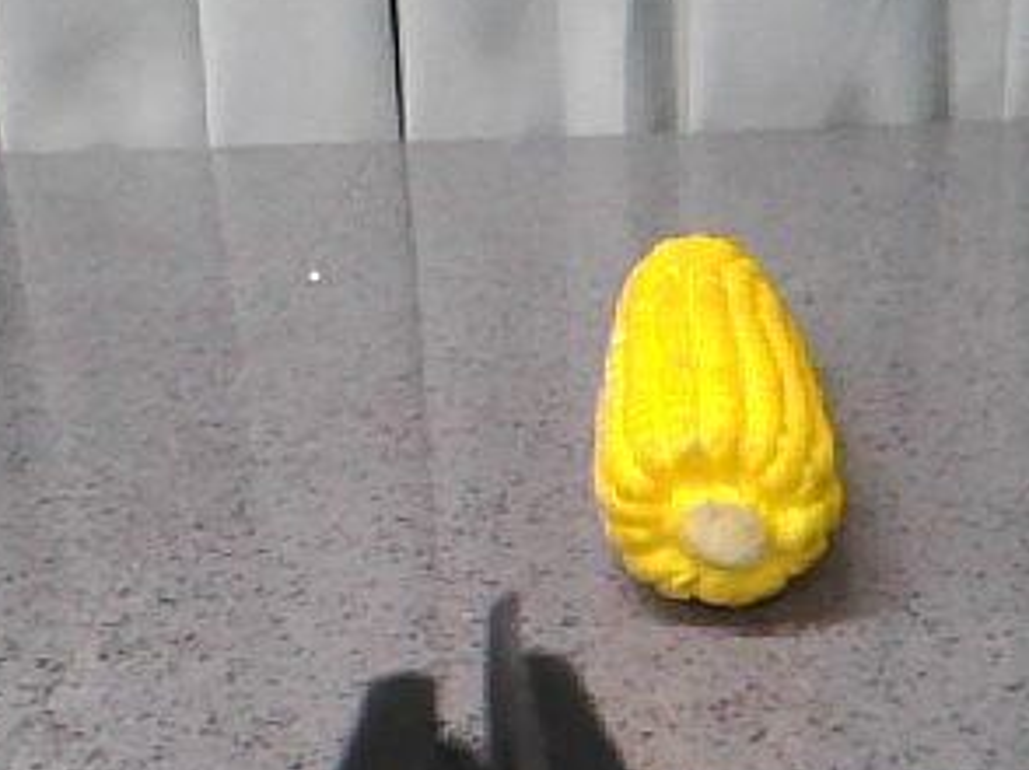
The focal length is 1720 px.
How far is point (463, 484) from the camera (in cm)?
43.1
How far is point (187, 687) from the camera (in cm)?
34.6
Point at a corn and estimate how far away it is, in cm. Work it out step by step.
Position in the image: (715, 428)
Edge pixels: (596, 420), (831, 420)
Size in pixels = 831 - 596 = 235 px
Real size ≈ 5.0 cm
Depth = focal length * real size / size in pixels = 1720 * 5.0 / 235 = 36.6 cm
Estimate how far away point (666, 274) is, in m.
0.451
